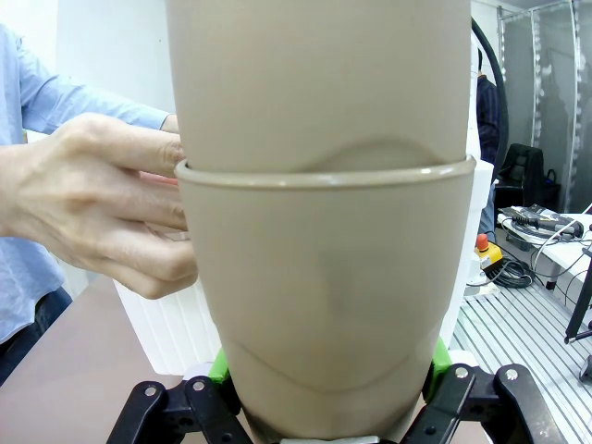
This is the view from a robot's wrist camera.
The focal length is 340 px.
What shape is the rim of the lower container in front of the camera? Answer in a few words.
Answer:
Round, like a ring
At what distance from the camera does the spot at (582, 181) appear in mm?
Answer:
Approximately 2184 millimetres
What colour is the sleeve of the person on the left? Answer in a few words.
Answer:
Light blue
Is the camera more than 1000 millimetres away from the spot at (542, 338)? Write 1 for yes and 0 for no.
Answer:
0
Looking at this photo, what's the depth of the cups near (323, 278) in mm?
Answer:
Approximately 67 millimetres
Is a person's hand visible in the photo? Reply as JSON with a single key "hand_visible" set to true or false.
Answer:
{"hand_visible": true}
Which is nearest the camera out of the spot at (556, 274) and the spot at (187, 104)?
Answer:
The spot at (187, 104)
